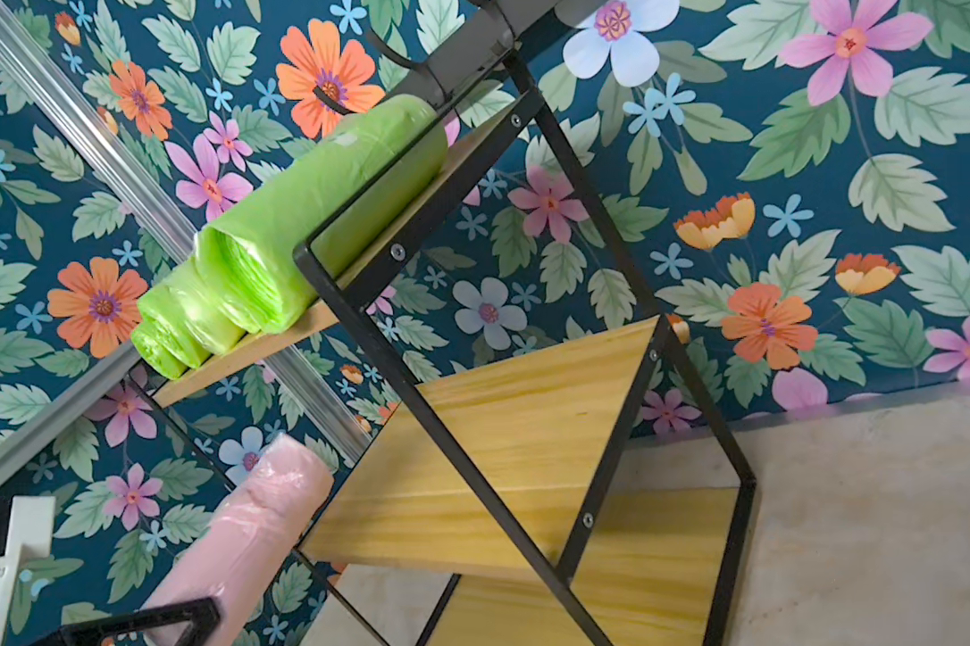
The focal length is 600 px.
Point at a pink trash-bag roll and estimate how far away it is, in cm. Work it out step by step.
Position in the image: (230, 566)
Endpoints: (208, 526), (274, 575)
Size in the image = √((274 − 208)² + (575 − 526)²) = 82 px
True size ≈ 4.8 cm
Distance = focal length × true size ÷ size in the image = 600 × 4.8 ÷ 82 = 35.1 cm
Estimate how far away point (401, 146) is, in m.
0.297
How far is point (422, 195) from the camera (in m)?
0.309
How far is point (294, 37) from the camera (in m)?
0.558
